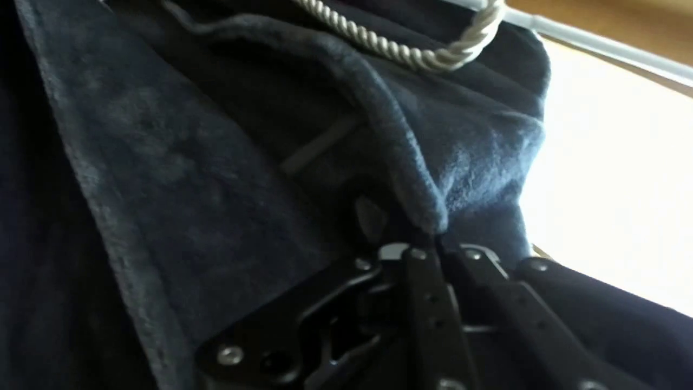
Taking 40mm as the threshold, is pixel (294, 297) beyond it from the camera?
Yes
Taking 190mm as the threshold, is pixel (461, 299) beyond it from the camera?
No
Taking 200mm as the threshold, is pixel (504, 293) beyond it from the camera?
No
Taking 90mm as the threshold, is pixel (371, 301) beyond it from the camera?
Yes
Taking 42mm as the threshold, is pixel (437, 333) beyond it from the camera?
Yes
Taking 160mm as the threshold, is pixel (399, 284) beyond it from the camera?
No
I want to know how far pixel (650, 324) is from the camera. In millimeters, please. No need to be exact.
96mm from the camera.
